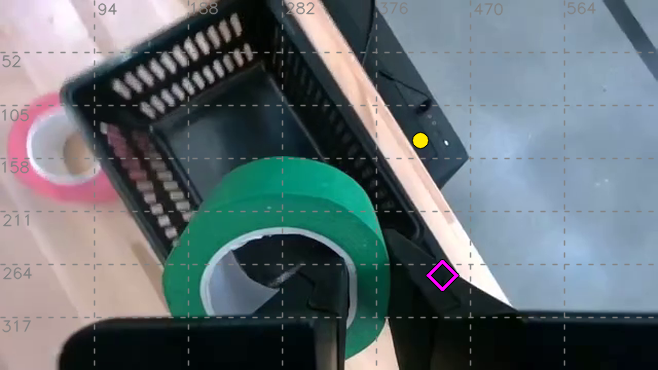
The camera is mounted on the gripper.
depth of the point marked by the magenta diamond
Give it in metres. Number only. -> 0.07
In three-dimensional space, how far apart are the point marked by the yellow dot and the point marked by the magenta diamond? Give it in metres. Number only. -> 0.55
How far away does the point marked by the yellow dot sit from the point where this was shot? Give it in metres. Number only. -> 0.60
